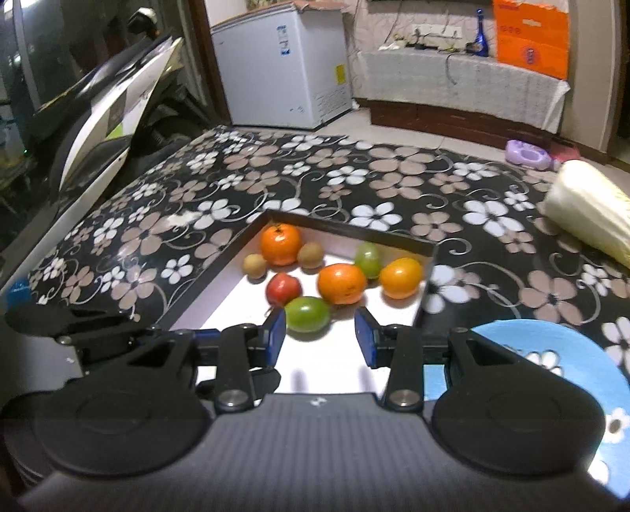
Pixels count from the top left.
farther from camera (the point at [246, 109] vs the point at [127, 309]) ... The point at [246, 109].
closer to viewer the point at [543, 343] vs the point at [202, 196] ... The point at [543, 343].
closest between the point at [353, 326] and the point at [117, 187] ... The point at [353, 326].
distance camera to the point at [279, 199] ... 395 mm.
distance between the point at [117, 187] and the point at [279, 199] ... 923 mm.
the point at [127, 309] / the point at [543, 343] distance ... 402 mm.
